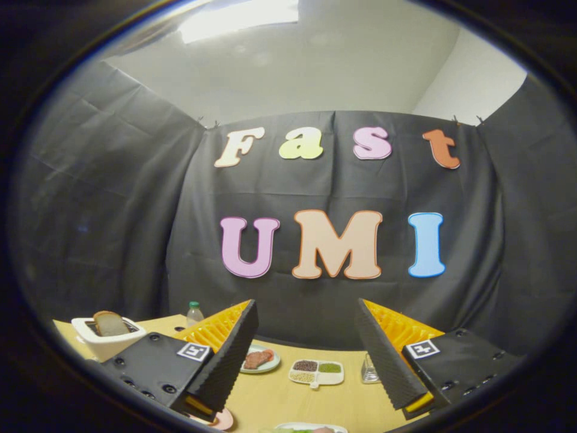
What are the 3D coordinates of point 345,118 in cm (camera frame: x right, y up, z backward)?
(30.9, 65.3, -96.6)

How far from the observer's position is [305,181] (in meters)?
0.876

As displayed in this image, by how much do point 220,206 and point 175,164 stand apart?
0.494 m

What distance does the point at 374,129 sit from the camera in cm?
87.8

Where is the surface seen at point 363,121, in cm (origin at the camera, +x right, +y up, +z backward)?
(40.2, 62.0, -92.4)

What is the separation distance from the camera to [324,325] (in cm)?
66.4

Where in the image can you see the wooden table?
(336, 400)

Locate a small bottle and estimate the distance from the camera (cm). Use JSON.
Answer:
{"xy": [195, 313], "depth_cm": 49.5}

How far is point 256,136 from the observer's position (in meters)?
1.082

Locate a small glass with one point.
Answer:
(369, 369)

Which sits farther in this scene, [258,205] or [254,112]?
[254,112]

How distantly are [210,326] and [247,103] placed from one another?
262.1 cm

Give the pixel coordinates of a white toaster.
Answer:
(106, 342)

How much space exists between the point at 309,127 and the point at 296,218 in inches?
24.37

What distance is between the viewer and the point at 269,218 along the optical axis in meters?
0.863

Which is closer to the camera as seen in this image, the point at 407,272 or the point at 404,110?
the point at 407,272

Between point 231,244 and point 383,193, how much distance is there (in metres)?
0.722

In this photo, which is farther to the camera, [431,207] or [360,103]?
[360,103]

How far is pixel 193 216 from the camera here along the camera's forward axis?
0.983 m

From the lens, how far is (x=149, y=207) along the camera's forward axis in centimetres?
87.4

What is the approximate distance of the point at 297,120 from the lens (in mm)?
1054
